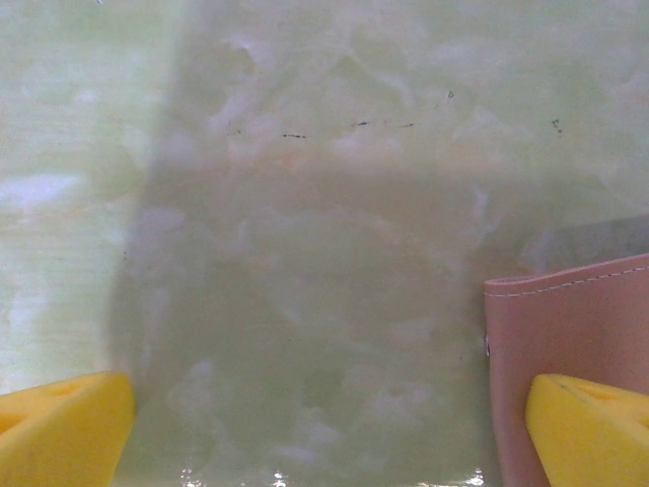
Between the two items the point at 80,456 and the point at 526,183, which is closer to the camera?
the point at 80,456

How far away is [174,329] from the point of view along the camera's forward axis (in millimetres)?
96

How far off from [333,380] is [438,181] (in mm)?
56

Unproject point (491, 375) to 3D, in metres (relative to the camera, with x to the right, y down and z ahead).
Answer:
(0.040, 0.032, 0.096)

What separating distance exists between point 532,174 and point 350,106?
50mm

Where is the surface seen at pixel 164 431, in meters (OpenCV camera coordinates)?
(-0.039, 0.046, 0.096)

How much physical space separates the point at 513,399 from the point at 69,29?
0.14 m

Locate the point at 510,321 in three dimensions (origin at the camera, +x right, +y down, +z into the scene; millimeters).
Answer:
(43, 18, 91)

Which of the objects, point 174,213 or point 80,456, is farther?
point 174,213

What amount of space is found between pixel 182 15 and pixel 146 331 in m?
0.08

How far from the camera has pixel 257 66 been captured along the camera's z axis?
0.317 feet

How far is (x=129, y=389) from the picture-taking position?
92 millimetres

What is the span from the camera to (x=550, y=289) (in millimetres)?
90

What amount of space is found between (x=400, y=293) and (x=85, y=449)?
2.91 inches

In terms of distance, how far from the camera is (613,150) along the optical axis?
0.338 feet

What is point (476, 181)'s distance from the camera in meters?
0.10

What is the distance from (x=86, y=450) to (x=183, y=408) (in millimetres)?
23

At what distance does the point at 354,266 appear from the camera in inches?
3.88

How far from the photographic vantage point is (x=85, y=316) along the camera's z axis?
0.09m

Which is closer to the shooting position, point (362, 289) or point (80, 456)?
point (80, 456)

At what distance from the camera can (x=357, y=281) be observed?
0.323 feet
